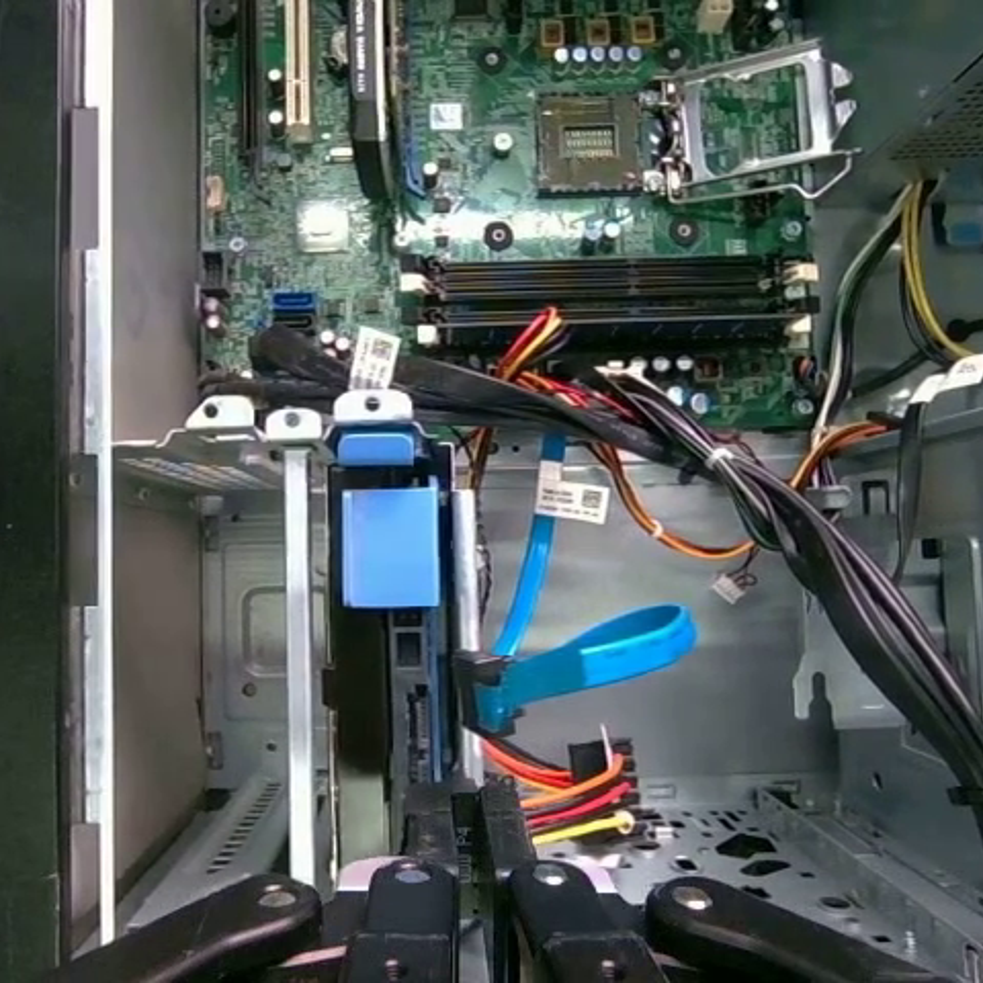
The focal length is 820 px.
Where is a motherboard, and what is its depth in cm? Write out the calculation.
Position in the image: (433, 173)
Endpoints: (203, 214), (805, 214)
Apparent size = 805 - 203 = 602 px
True size ≈ 24.3 cm
Depth = focal length * true size / apparent size = 820 * 24.3 / 602 = 33.1 cm
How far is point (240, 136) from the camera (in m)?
0.33
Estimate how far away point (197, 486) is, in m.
0.29
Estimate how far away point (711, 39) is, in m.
0.33
